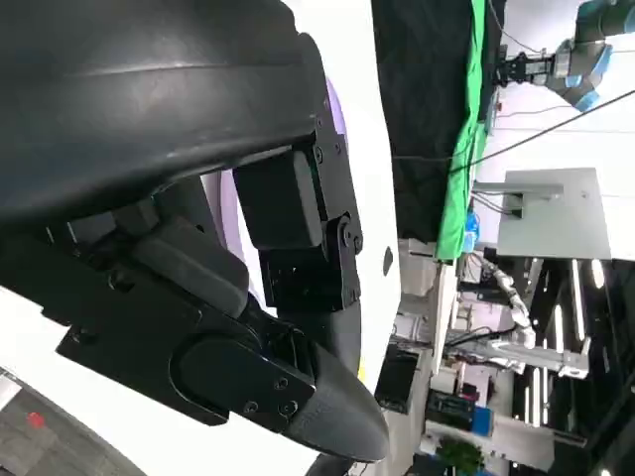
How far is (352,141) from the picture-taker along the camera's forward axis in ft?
1.564

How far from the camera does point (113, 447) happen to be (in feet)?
0.669
